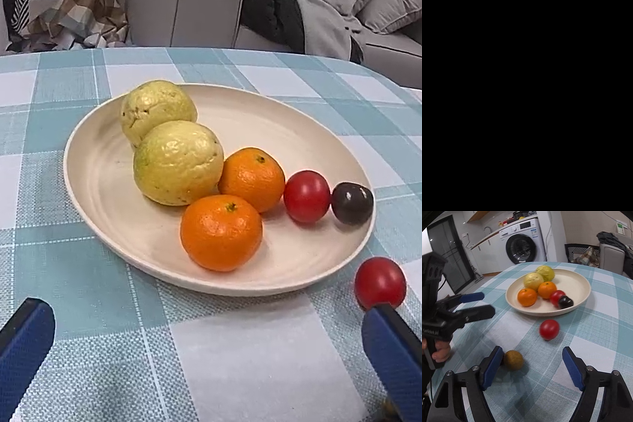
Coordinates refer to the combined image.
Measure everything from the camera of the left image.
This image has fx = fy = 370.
From where the camera is, is the grey sofa at column 392, row 51 the more distant one compared to the cream plate at column 109, row 202? Return a boolean. Answer: true
which one is more distant point column 136, row 350 or the red tomato at column 305, row 194 Answer: the red tomato at column 305, row 194
Looking at this photo, what's the depth of the dark plum at column 352, row 202? I need it in inches. Answer: 8 in
